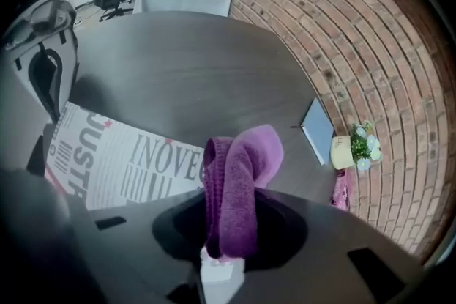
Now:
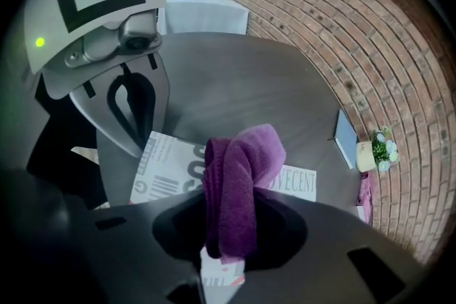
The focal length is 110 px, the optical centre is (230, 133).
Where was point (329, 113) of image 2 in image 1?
[299, 99]
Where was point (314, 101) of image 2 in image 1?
[280, 83]
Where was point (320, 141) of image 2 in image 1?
[279, 127]
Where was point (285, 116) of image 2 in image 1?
[229, 92]
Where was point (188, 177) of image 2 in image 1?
[80, 144]
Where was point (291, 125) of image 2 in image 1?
[236, 103]
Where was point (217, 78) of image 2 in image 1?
[152, 51]
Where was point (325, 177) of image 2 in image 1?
[282, 172]
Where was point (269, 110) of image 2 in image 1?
[206, 83]
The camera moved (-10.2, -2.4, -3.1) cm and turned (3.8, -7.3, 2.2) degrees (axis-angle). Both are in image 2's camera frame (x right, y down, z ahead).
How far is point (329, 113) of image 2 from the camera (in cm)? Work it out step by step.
Match in image 1: (299, 99)
Lens distortion: too large to triangulate
Estimated depth ≈ 31.3 cm
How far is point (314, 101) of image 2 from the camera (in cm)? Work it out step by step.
Match in image 1: (280, 83)
Lens distortion: too large to triangulate
Estimated depth ≈ 30.0 cm
